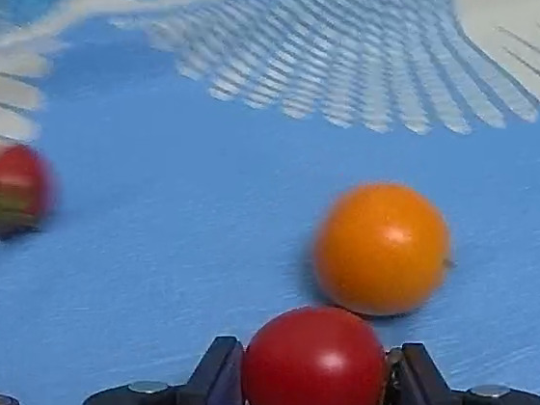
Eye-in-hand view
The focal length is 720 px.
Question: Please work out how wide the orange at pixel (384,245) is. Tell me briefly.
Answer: The orange at pixel (384,245) has a width of 0.037 m.

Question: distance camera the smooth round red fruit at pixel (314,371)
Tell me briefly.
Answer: From the lens, the smooth round red fruit at pixel (314,371) is about 0.135 m away.

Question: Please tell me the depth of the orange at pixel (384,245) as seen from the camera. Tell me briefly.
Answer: The orange at pixel (384,245) appears at a camera distance of 0.190 m.

